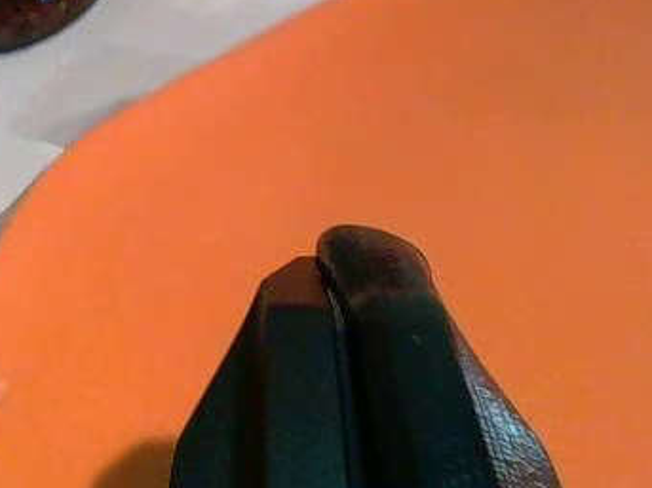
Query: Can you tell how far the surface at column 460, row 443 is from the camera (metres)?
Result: About 0.064 metres
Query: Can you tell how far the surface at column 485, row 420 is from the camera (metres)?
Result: About 0.067 metres
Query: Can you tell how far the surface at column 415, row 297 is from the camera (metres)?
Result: About 0.075 metres
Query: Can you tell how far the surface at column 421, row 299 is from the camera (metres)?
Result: About 0.075 metres
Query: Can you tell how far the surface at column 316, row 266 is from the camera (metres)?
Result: About 0.091 metres
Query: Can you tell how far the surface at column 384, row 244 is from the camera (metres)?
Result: About 0.087 metres
